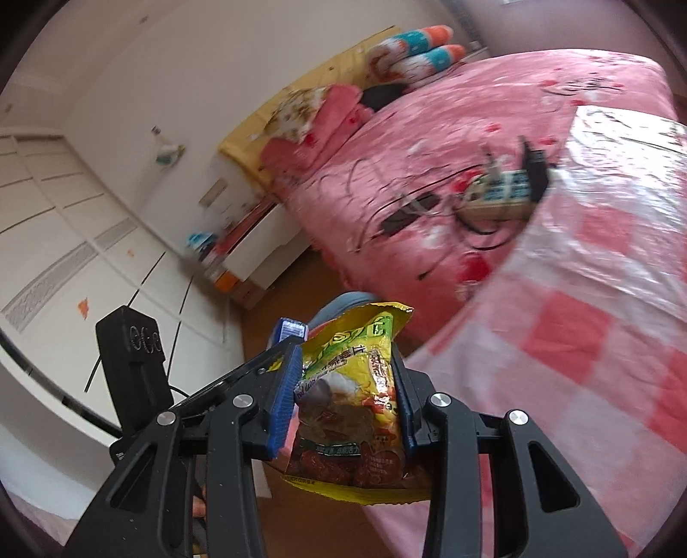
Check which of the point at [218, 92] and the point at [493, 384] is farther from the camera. point at [218, 92]
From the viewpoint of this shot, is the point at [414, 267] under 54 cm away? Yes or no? Yes.
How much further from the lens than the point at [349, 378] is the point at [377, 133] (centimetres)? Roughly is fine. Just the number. 105
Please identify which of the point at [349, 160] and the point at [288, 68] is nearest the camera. point at [349, 160]
